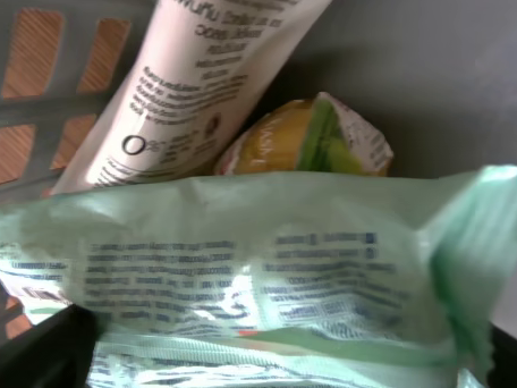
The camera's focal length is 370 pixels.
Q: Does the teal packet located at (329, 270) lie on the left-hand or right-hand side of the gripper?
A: Right.
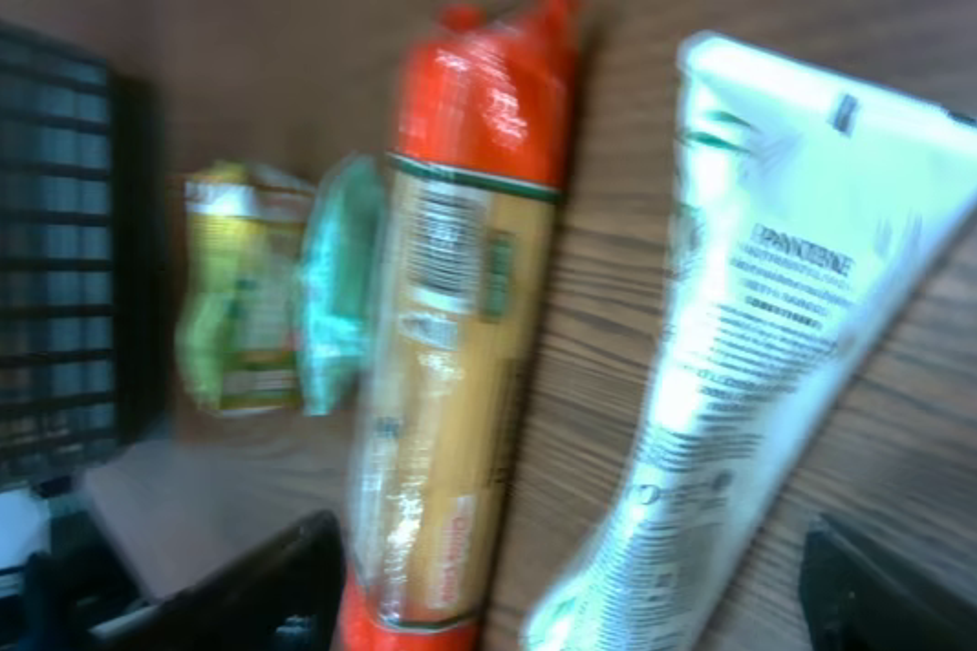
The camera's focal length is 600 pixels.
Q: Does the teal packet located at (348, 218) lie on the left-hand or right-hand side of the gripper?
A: Left.
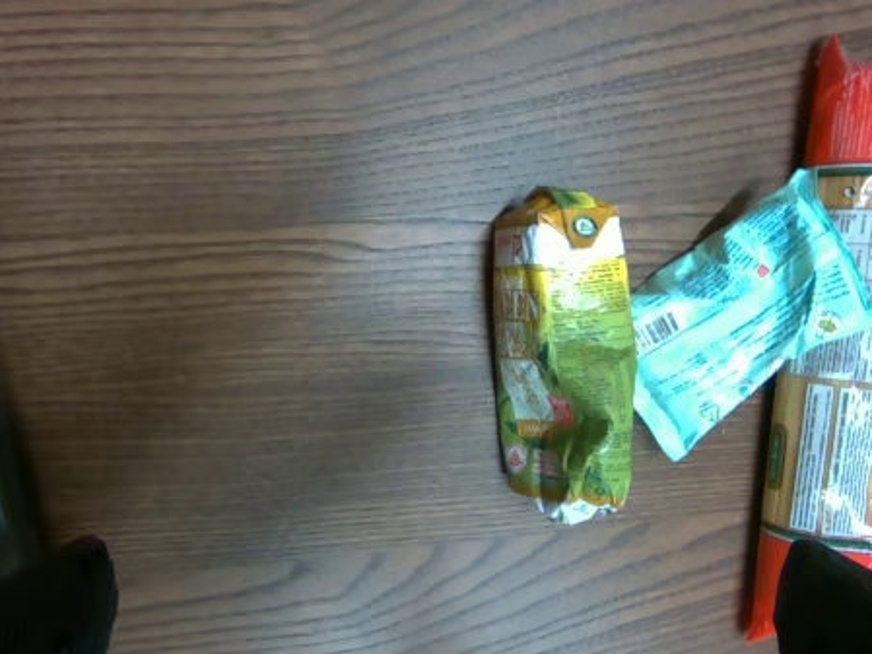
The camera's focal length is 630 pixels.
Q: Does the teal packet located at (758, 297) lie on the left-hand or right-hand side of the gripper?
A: Right.
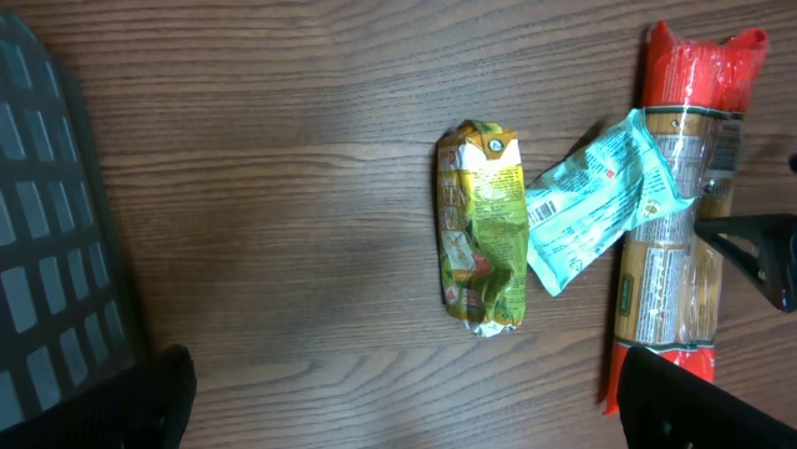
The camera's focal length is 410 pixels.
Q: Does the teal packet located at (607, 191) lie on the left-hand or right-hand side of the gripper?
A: Right.
